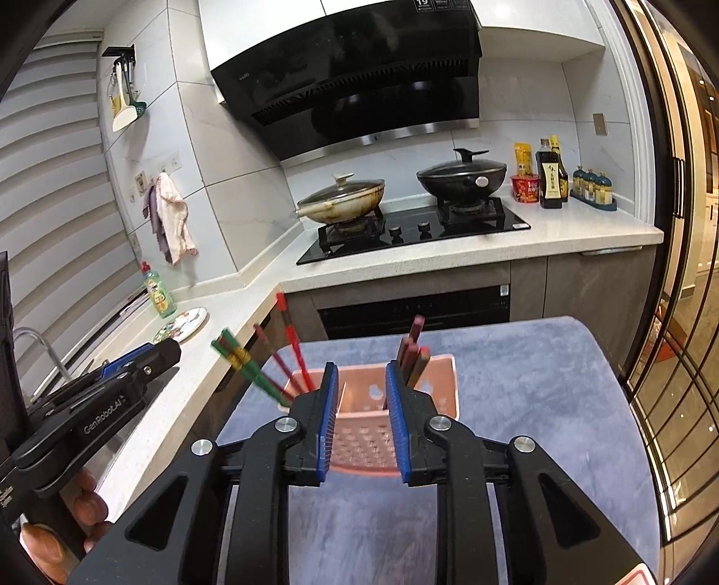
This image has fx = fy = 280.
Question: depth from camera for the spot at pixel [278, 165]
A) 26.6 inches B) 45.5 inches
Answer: B) 45.5 inches

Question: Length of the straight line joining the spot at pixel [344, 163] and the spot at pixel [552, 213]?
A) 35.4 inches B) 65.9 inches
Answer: A) 35.4 inches

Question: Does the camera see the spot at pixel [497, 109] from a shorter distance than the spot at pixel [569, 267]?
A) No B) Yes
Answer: A) No

